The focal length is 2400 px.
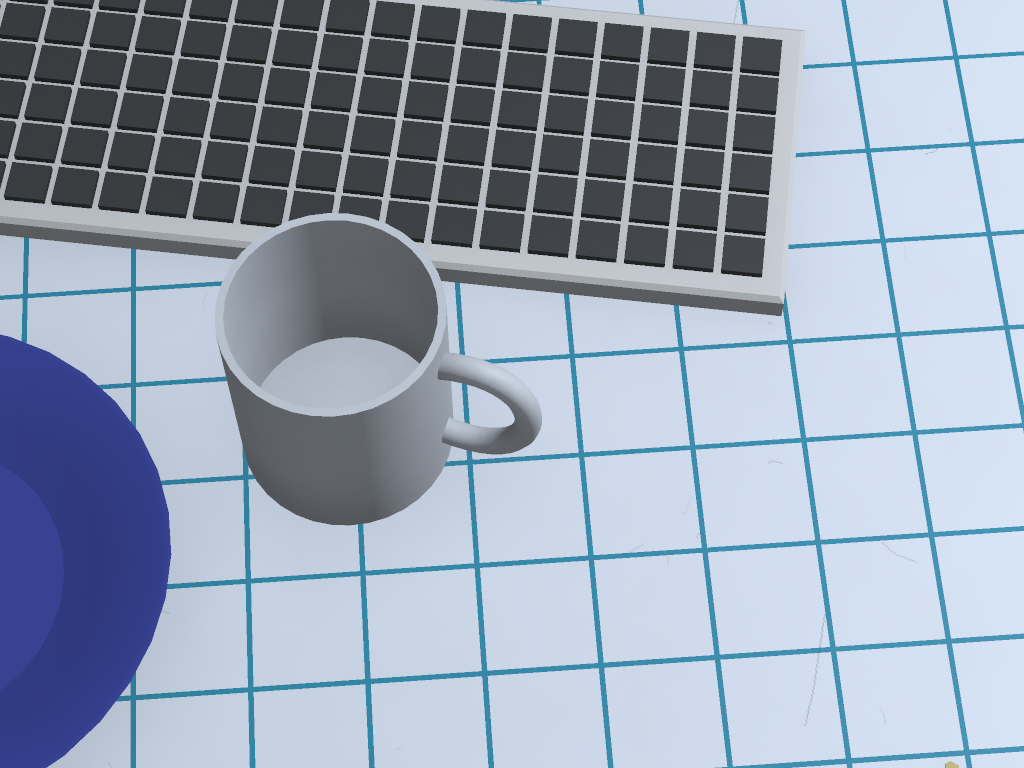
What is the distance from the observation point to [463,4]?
99.8cm

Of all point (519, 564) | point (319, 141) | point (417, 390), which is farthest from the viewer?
point (319, 141)

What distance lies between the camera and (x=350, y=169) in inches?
37.71

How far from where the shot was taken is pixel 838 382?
933mm

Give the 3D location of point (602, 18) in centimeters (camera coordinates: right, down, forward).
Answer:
(3.7, -15.1, 99.4)

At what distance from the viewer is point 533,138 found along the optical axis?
96.4 cm

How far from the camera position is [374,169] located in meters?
0.96

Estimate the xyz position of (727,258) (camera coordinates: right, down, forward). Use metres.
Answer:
(0.084, -0.049, 0.938)

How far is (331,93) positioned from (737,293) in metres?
0.18

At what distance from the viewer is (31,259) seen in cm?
95.9

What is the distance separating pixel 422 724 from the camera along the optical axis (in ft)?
2.85

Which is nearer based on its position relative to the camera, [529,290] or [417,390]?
[417,390]

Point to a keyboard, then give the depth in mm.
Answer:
(414,136), 965 mm

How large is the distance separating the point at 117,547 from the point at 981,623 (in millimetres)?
320

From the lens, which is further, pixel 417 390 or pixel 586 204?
pixel 586 204

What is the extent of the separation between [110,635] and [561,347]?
208 millimetres

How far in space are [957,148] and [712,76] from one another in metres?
0.10

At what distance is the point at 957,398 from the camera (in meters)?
0.93
